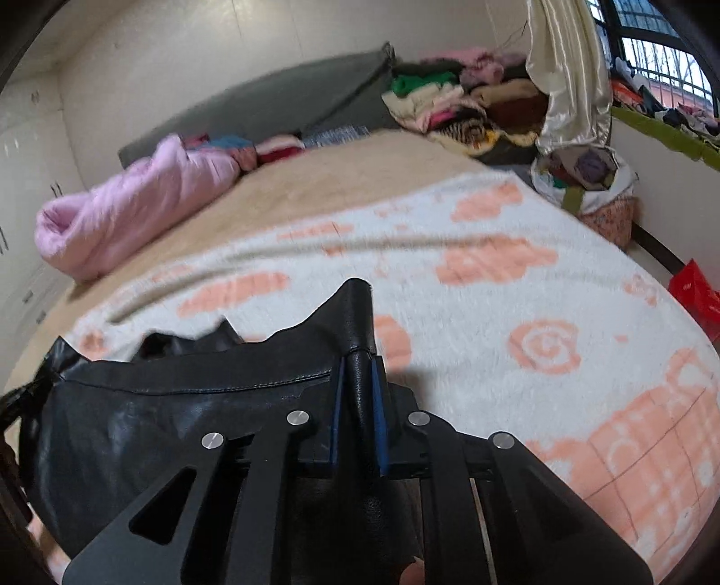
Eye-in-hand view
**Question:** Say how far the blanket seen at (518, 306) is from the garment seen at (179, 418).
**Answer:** 0.290 m or so.

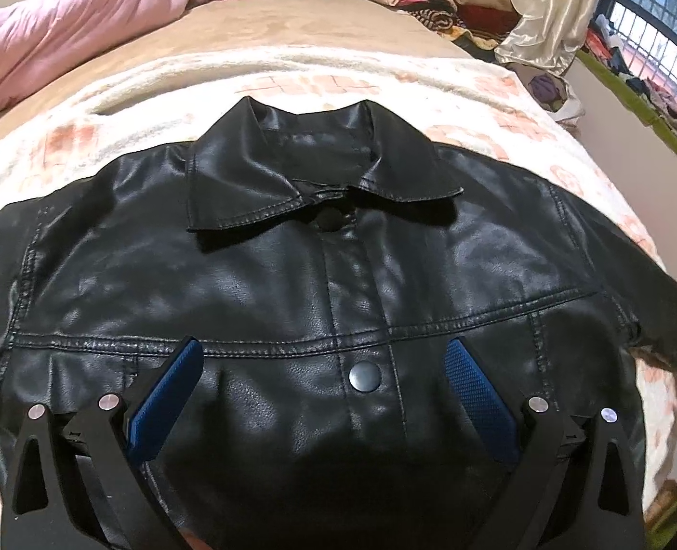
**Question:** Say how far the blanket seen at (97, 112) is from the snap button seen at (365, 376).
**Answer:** 0.396 m or so.

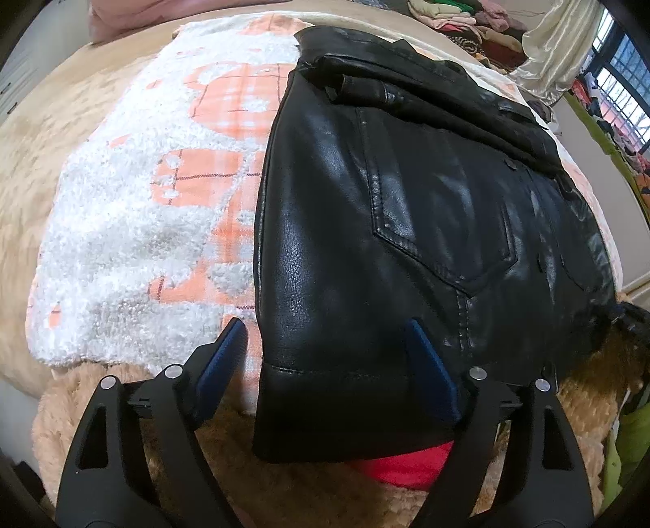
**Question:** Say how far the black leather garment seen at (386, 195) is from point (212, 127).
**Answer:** 0.133 m or so.

